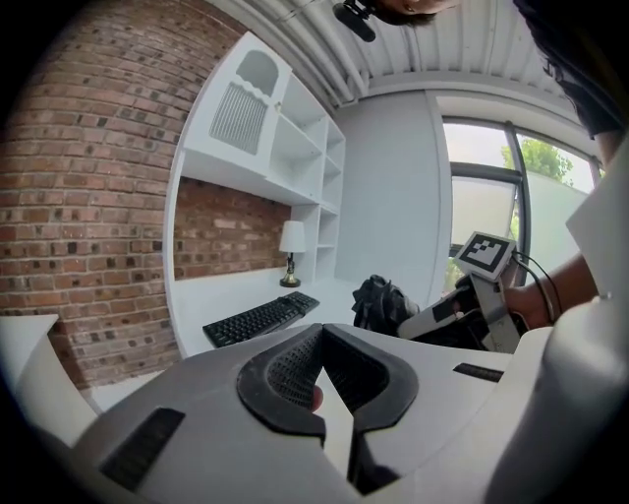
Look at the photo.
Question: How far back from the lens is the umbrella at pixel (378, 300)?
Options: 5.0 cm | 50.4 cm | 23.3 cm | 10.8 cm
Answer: 23.3 cm

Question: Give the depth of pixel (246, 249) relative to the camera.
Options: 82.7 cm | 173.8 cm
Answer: 82.7 cm

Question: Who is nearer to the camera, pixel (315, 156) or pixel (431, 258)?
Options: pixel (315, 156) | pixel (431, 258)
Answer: pixel (315, 156)

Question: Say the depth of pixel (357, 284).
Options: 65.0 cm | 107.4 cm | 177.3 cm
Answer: 107.4 cm

